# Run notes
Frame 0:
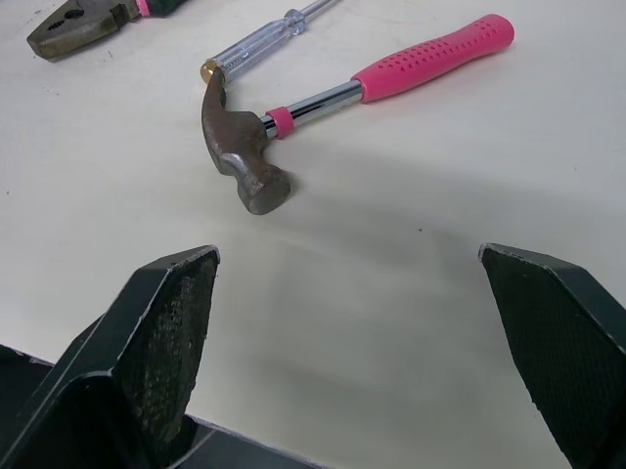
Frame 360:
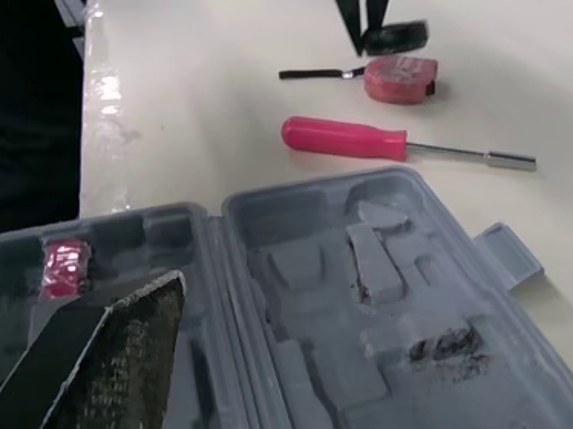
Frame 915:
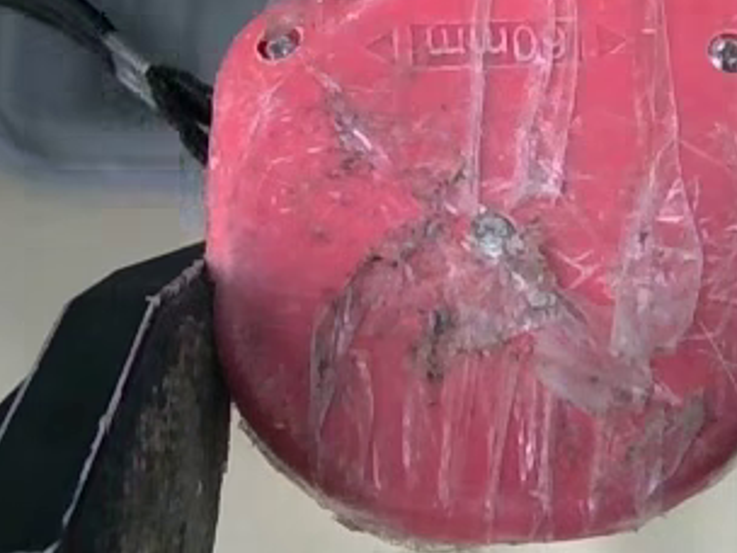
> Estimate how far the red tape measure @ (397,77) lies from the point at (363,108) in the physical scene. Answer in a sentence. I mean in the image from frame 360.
It comes to 3cm.
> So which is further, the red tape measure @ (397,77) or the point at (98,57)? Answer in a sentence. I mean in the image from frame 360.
The point at (98,57) sits farther back.
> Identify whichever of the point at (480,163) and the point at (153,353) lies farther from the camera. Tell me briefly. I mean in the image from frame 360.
Looks like the point at (480,163).
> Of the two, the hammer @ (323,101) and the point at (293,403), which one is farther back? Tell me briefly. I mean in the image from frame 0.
Looks like the hammer @ (323,101).
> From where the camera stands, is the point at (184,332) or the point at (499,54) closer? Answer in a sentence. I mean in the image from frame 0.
It looks like the point at (184,332) is nearer.
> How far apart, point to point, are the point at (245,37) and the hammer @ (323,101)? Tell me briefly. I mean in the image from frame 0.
7cm
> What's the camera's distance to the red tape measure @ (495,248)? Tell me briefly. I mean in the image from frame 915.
Approximately 9cm.
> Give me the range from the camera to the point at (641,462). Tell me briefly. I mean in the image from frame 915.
9cm or so.
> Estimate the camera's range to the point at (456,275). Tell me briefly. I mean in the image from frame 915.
Somewhere near 9cm.
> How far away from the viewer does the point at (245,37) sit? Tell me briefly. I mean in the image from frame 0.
Depth: 20cm.
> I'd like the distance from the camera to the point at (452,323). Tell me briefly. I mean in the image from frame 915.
9cm from the camera.
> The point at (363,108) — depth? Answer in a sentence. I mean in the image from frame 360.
It's 46cm away.
